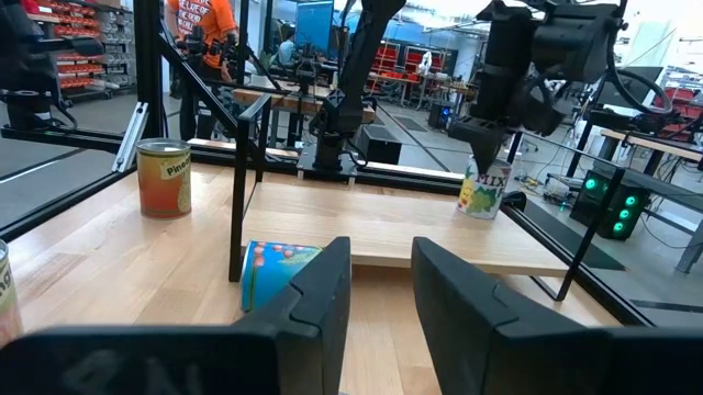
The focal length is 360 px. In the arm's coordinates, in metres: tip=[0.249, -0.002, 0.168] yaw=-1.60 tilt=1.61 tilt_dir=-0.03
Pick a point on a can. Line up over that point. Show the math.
Can: pixel (162, 153)
Spot straight below the gripper: below the picture
Gap right in the picture ≈ -0.247 m
Gap up in the picture ≈ 0.354 m
Picture right, in the arm's axes = (cos(yaw), sin(yaw)) = (cos(-1.60), sin(-1.60)) = (-0.029, -1.000)
Picture up, in the arm's axes = (-sin(yaw), cos(yaw)) = (1.000, -0.029)
Move = gap right × picture right + gap up × picture up = -0.247 × (-0.029, -1.000) + 0.354 × (1.000, -0.029) = (0.361, 0.237) m
New position = tip + move = (0.249, -0.002) + (0.361, 0.237) = (0.610, 0.235) m
Length of the move = √(0.361² + 0.237²) = 0.432 m
Lined up before the move (within 0.02 m)? 0.432 ≥ 0.02, so no
